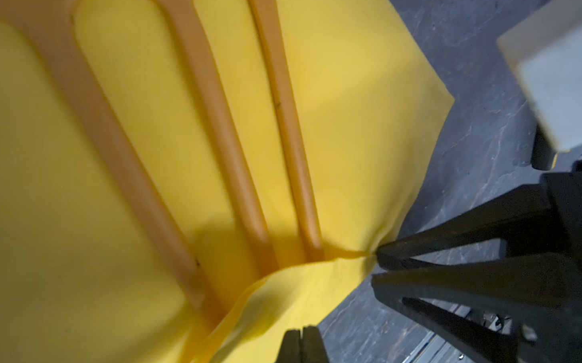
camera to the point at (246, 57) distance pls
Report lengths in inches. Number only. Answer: 3.5
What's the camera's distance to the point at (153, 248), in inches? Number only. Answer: 3.4
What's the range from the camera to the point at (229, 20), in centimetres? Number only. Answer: 8.3
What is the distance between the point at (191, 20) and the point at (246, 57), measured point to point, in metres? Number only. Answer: 0.018
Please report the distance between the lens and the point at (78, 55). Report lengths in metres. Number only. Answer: 0.066
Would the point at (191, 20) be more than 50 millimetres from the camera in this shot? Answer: yes
